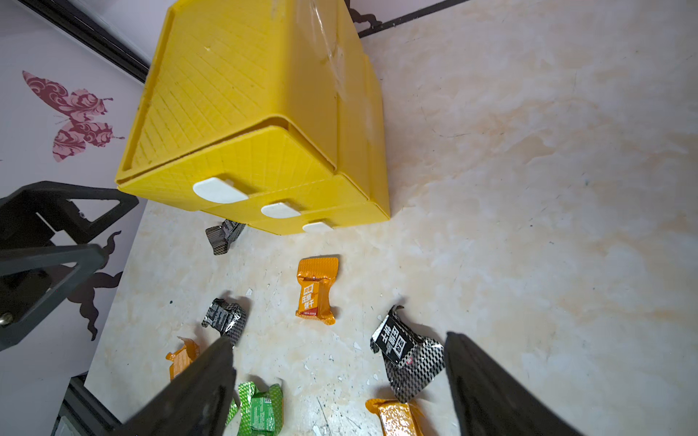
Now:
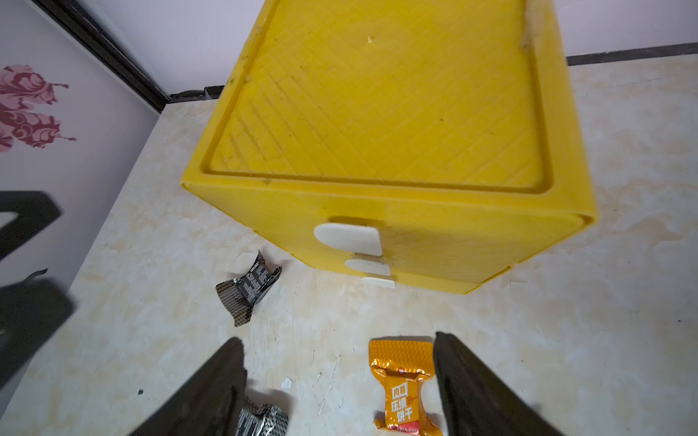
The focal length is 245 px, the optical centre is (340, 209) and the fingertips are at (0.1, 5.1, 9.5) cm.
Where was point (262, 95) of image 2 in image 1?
[156, 111]
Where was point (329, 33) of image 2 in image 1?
[190, 53]
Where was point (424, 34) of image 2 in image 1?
[234, 34]
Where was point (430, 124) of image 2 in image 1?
[228, 93]
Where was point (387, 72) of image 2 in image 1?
[211, 67]
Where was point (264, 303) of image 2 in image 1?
[238, 241]
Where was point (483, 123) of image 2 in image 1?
[250, 81]
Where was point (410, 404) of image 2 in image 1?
[313, 297]
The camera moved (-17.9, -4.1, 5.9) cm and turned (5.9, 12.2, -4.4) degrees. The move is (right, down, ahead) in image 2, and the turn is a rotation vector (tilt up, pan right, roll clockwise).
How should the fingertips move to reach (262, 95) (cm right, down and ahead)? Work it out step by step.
Same point in image 1: (156, 111)
Lens distortion: small
With the camera's turn undone = (156, 111) rotated by (-5.9, -12.2, 4.4) degrees = (78, 104)
Parallax in x = 78 - 262 = -184 px
Pixels from centre = 78 - 340 = -262 px
Depth = (focal length * move right - pixels from centre * move ahead) / parallax = (245 * (-17.9) - (-262) * 5.9) / (-184) = (-4385.5 - (-1545.8)) / (-184) = -2839.7 / (-184) = 15.4 cm
Right of the camera ~ -4.9 cm
Down from the camera ~ -6.7 cm
Offset = (right, down, depth) - fingertips = (-4.9, -6.7, 15.4) - (0.1, 5.1, 9.5) = (-5.0, -11.8, 5.9) cm
Is that point where the fingertips would close? no
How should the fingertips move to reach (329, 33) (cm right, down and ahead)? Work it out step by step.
Same point in image 1: (190, 53)
Lens distortion: small
With the camera's turn undone = (190, 53) rotated by (-5.9, -12.2, 4.4) degrees = (134, 51)
Parallax in x = 134 - 329 = -195 px
Pixels from centre = 134 - 340 = -206 px
Depth = (focal length * move right - pixels from centre * move ahead) / parallax = (245 * (-17.9) - (-206) * 5.9) / (-195) = (-4385.5 - (-1215.4)) / (-195) = -3170.1 / (-195) = 16.3 cm
Right of the camera ~ -0.7 cm
Down from the camera ~ -10.9 cm
Offset = (right, down, depth) - fingertips = (-0.7, -10.9, 16.3) - (0.1, 5.1, 9.5) = (-0.8, -16.0, 6.8) cm
Is that point where the fingertips would close? no
